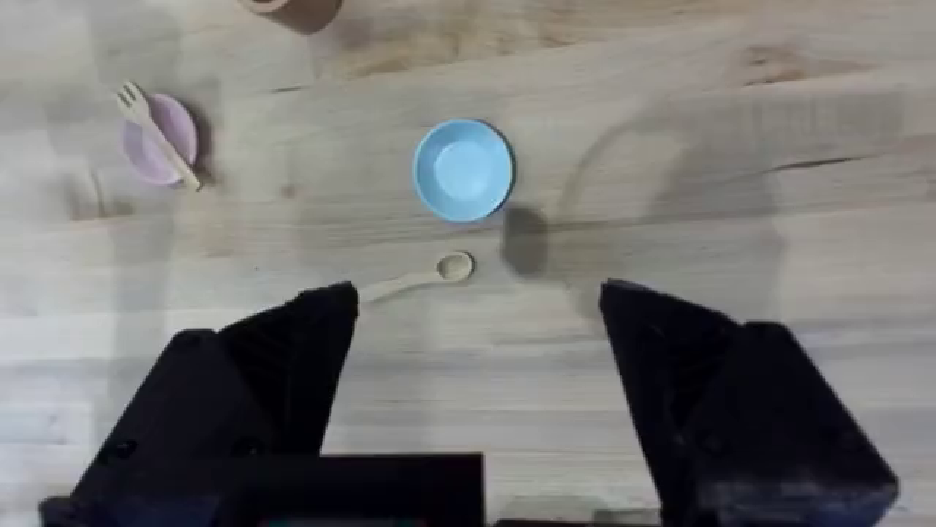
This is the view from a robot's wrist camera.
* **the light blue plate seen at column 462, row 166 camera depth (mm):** 420
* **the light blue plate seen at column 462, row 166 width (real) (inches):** 3
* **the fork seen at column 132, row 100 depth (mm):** 464
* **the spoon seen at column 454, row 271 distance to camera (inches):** 17
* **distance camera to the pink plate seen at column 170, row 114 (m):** 0.47
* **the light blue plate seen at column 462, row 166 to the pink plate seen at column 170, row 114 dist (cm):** 27
